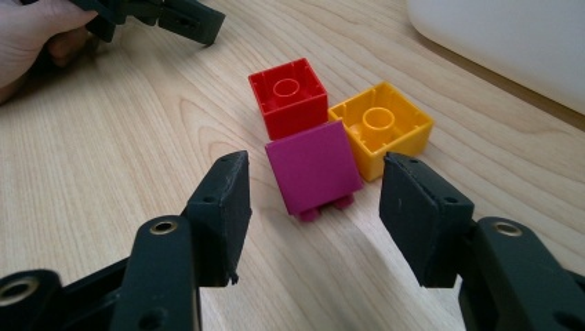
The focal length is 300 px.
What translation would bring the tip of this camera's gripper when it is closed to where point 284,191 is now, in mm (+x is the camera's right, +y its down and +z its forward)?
(-11, 3, 3)

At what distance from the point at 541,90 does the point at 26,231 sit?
0.829ft

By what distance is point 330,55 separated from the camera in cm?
19.1

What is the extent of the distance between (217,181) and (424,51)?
0.159m

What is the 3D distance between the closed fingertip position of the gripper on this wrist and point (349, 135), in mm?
25

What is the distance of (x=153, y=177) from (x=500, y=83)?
0.188 meters

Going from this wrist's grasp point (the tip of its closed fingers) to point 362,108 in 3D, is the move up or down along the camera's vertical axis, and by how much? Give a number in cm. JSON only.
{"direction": "up", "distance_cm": 3.3}

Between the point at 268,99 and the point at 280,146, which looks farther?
the point at 268,99

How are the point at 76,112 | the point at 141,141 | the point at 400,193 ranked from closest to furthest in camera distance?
the point at 400,193 < the point at 141,141 < the point at 76,112

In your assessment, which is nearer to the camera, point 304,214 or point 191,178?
point 304,214

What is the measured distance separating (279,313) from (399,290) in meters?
0.044

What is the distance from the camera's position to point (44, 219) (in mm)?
148

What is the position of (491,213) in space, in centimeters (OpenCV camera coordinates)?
(8.0, 1.9, 11.9)

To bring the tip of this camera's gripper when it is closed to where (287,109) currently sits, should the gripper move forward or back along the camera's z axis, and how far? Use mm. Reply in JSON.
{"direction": "forward", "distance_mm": 26}

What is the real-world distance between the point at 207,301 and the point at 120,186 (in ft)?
0.261

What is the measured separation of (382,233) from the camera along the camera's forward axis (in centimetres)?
12.0

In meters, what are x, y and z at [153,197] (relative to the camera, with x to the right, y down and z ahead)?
(-0.067, 0.016, 0.146)

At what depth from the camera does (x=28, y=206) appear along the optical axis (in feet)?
0.507

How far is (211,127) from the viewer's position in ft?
0.554

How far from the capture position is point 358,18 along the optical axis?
0.211 m

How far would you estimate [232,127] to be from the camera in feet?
0.547

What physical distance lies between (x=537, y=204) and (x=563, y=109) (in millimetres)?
58

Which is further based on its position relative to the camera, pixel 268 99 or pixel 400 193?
pixel 268 99

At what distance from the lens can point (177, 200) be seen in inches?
5.65

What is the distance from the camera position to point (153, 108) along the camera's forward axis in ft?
0.609

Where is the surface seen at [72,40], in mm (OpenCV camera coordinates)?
(-158, -90, 214)

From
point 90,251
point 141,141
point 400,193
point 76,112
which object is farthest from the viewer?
point 76,112
